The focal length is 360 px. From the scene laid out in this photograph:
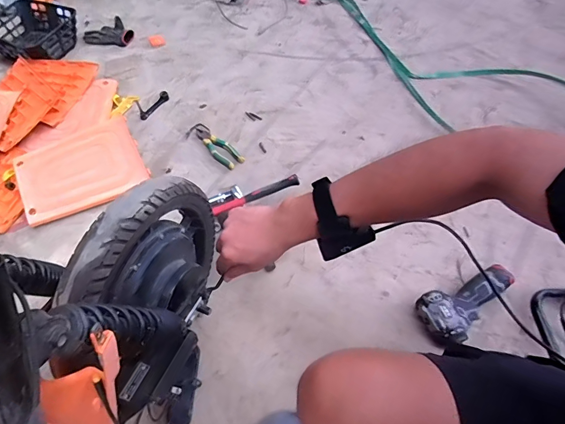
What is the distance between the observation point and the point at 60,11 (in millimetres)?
1287

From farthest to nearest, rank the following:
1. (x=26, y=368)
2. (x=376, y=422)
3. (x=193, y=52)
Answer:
(x=193, y=52) → (x=376, y=422) → (x=26, y=368)

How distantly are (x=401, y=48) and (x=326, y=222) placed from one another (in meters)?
1.095

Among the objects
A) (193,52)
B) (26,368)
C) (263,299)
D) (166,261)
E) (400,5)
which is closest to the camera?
(26,368)

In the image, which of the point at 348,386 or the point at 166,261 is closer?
the point at 348,386

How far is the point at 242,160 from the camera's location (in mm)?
994

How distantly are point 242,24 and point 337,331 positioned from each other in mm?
1175

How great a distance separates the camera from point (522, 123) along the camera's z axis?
3.739 ft

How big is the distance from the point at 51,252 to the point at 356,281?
28.89 inches

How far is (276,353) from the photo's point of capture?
73.1 centimetres

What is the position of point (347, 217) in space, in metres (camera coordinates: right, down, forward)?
(0.070, 0.007, 0.408)

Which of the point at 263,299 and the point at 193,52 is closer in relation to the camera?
the point at 263,299

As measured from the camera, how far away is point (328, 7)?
143.3 centimetres

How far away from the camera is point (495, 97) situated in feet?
3.754

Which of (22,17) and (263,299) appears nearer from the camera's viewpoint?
(263,299)

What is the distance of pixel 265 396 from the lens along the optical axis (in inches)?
27.30

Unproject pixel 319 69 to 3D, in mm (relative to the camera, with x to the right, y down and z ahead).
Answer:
(118, -471, 1223)

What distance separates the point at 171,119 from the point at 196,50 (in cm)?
36.1

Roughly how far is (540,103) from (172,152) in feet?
3.552

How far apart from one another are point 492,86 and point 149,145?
1050 mm

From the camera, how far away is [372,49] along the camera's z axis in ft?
4.213

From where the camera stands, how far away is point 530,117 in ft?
3.737

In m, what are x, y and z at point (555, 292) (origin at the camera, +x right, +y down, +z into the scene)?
(0.534, 0.159, 0.781)
